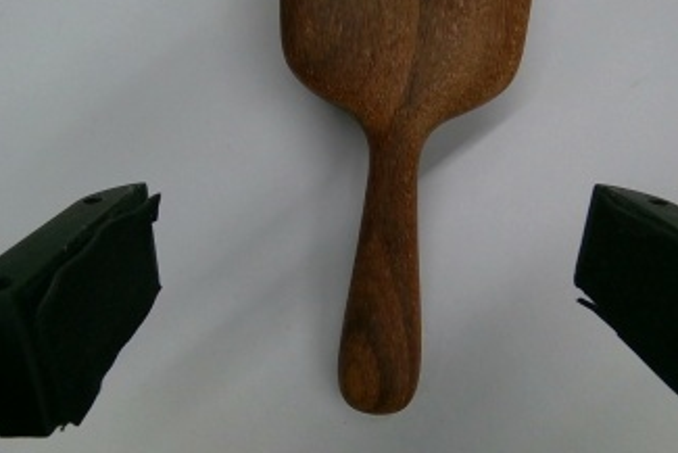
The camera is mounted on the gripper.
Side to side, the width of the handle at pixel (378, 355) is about 2 cm.
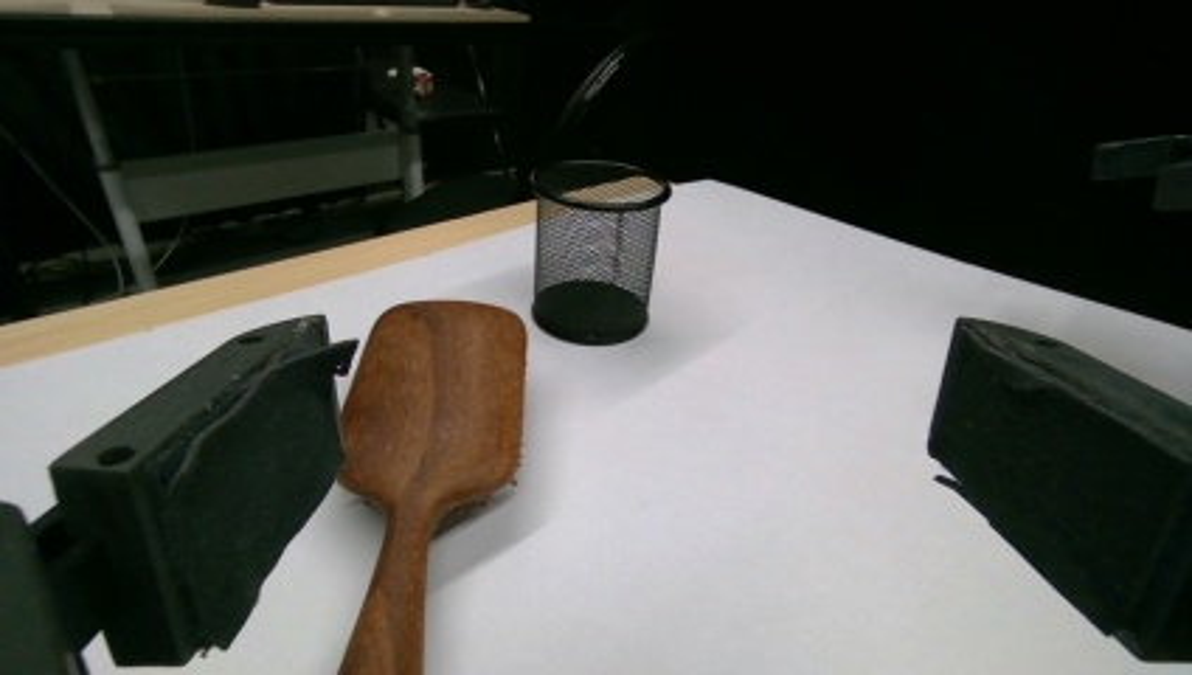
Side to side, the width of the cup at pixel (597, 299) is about 7 cm.
